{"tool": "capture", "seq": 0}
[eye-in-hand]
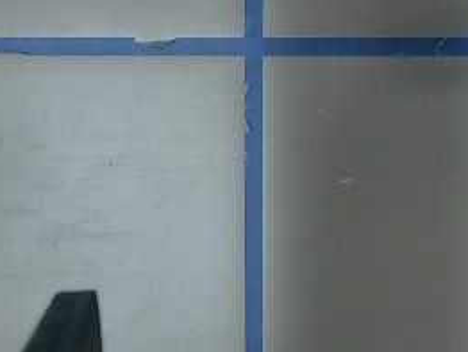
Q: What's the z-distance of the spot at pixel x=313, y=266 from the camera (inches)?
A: 18.8 inches
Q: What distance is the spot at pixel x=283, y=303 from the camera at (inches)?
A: 19.1 inches
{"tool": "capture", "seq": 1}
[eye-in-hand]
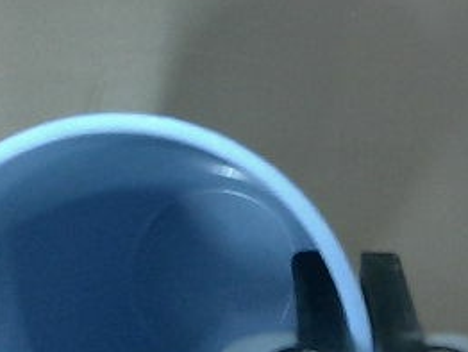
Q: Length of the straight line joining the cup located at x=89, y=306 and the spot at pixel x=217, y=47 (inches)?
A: 3.1 inches
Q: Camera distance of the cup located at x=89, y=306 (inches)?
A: 8.4 inches
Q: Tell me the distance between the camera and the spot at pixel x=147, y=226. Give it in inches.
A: 9.2 inches
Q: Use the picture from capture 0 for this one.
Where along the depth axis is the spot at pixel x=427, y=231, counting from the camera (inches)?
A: 18.4 inches
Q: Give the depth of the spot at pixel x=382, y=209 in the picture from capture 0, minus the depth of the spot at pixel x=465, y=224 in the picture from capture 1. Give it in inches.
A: 8.8 inches
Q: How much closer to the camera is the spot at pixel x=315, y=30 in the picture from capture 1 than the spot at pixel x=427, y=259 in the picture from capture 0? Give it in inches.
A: 9.3 inches
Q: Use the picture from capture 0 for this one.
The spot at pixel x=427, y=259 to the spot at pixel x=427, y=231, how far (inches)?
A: 0.7 inches
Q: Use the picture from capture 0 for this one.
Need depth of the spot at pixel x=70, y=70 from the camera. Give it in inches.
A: 17.9 inches
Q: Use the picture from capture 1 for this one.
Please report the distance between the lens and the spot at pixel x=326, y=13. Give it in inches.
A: 9.2 inches
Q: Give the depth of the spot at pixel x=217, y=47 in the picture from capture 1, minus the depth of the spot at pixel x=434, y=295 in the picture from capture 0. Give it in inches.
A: -9.4 inches
